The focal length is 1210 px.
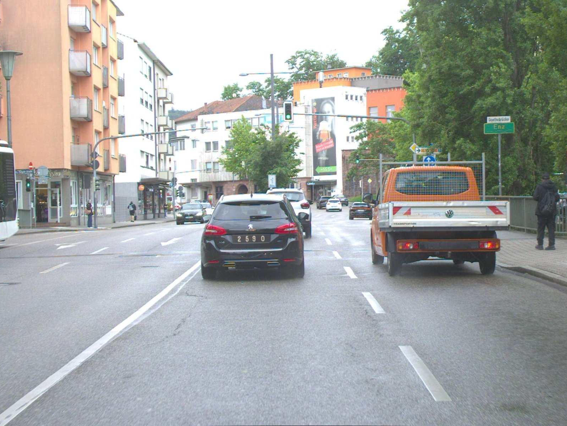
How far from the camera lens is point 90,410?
8493mm

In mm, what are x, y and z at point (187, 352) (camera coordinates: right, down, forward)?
(-906, 1313, 11542)

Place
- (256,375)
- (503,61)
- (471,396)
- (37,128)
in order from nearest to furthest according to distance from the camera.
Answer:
(471,396) → (256,375) → (503,61) → (37,128)

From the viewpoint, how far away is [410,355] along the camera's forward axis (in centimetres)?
1103

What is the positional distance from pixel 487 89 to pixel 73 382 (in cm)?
5387

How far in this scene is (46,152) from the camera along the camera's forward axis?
74.0 meters

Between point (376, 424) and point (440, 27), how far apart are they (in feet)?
189

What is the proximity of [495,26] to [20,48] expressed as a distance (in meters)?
24.4

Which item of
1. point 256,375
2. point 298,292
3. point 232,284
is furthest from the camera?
point 232,284

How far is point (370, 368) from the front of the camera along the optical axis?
10.3 meters

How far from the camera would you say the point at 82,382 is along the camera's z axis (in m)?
9.82

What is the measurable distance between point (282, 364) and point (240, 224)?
9.15 m

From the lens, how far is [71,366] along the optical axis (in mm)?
10640

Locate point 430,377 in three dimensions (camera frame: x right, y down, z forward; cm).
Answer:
(120, 134, 991)

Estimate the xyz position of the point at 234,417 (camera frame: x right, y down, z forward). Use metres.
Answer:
(-0.33, 1.38, 8.28)

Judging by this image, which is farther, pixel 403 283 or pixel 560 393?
pixel 403 283

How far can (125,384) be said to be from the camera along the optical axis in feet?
32.0

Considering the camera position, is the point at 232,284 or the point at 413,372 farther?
the point at 232,284

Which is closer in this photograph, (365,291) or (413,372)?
(413,372)

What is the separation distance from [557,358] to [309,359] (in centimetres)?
224

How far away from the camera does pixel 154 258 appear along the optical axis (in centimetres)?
2707

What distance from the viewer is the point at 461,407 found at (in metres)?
8.62

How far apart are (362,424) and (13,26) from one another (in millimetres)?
69166
